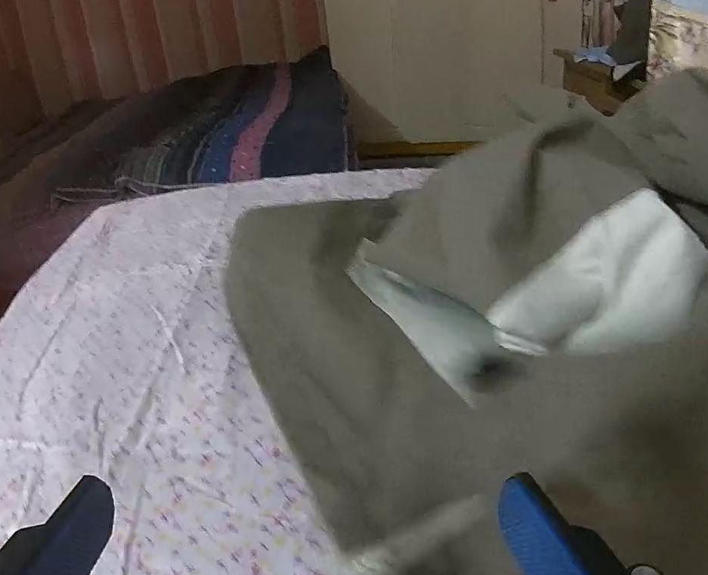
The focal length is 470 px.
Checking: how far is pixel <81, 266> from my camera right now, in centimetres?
40.4
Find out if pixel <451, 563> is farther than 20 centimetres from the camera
No
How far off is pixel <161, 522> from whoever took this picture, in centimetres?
18.9
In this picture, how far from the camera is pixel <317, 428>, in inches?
8.9
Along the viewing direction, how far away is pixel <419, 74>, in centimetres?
238.3
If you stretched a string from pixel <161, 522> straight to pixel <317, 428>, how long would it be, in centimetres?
9.1
